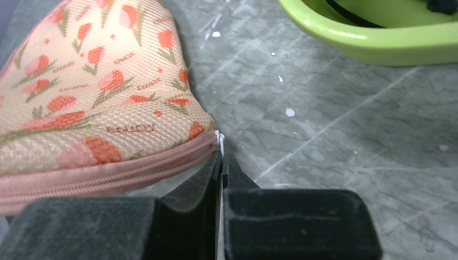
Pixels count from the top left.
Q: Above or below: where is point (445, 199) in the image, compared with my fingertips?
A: In the image, point (445, 199) is below the fingertips.
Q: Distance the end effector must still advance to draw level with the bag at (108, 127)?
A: Around 1.7 centimetres forward.
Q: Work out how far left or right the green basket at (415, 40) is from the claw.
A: 7.5 centimetres to the right or so.
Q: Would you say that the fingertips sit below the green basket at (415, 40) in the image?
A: Yes.
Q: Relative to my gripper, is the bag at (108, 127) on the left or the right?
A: Should be left.
